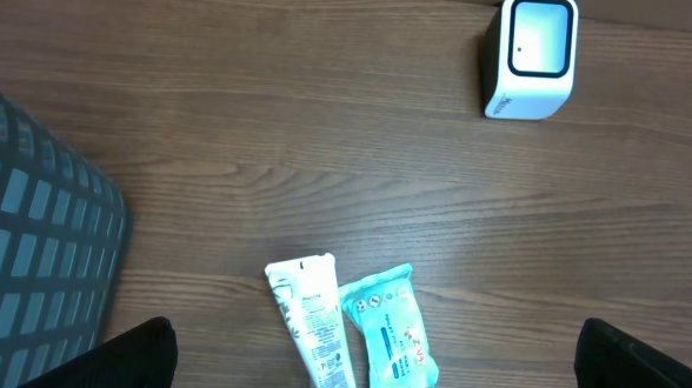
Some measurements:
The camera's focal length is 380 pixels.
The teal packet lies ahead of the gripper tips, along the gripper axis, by 23.2 centimetres.
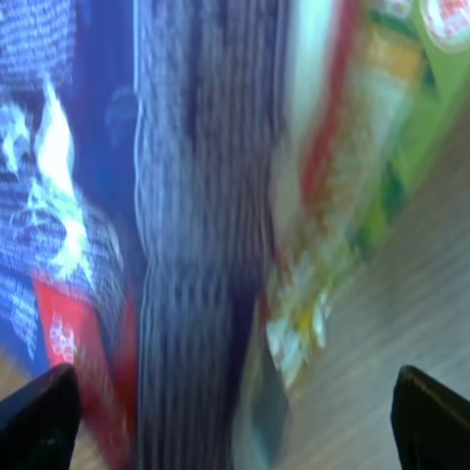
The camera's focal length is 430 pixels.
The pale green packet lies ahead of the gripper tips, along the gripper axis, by 3.5 centimetres.
